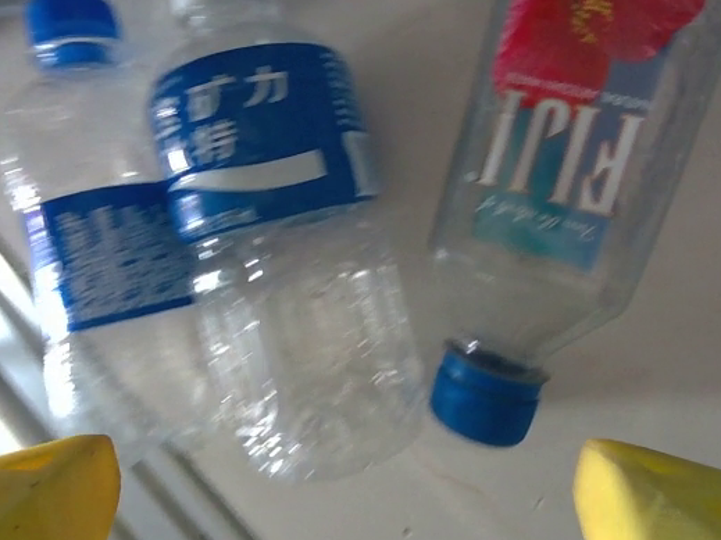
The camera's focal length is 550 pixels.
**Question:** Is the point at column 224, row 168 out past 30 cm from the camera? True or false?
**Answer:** false

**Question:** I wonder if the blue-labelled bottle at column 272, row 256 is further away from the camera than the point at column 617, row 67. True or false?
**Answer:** true

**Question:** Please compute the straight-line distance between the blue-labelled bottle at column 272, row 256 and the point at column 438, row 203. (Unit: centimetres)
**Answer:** 6.9

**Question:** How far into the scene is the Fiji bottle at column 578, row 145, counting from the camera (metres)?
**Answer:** 0.130

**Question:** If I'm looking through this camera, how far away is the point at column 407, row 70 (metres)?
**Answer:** 0.188

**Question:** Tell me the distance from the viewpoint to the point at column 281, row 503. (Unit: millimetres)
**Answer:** 218

